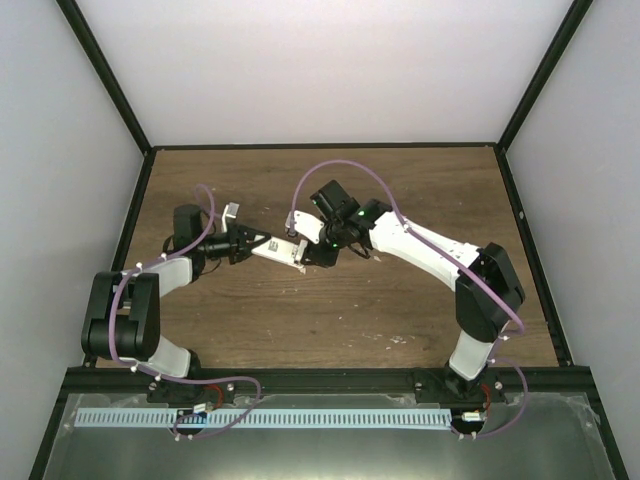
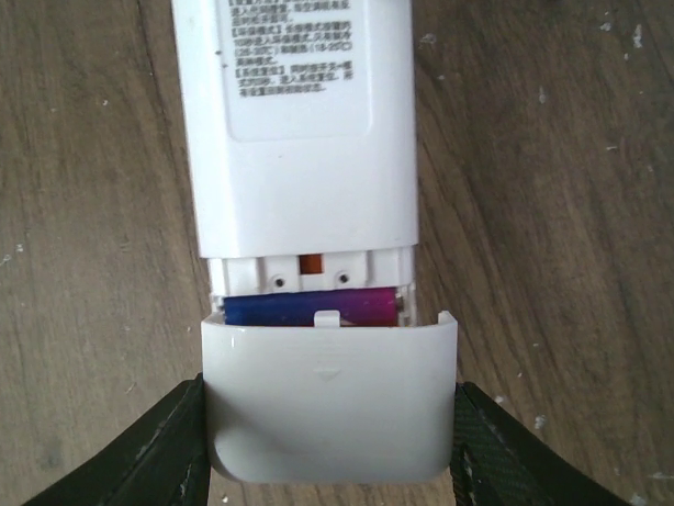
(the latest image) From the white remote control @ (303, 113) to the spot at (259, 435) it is 69 millimetres.
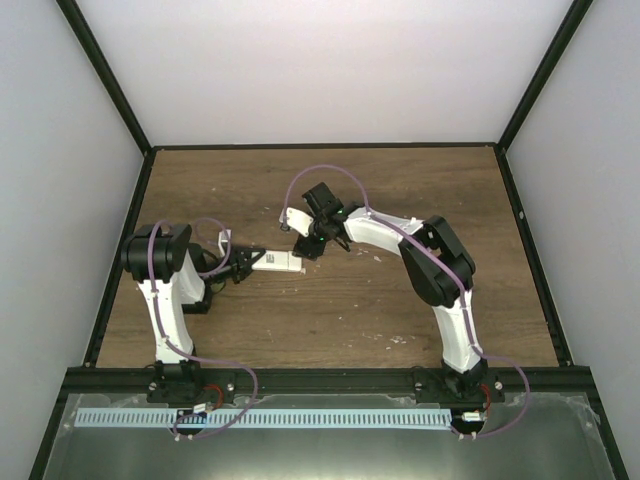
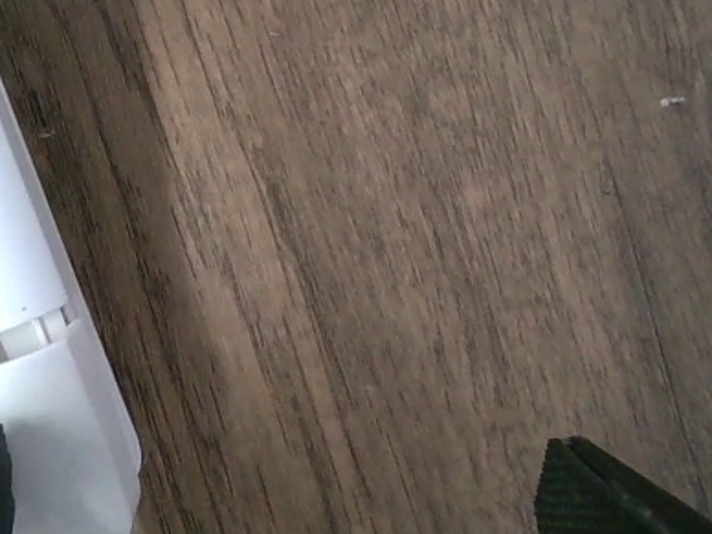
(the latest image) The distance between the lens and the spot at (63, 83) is 130 millimetres.
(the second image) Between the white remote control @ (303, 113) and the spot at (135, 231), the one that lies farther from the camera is the spot at (135, 231).
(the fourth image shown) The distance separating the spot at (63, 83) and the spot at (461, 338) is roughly 91 millimetres.
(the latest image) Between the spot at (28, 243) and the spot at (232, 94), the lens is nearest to the spot at (28, 243).
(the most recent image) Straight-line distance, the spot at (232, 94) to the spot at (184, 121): 11 millimetres.
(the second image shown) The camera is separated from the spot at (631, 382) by 228 millimetres.
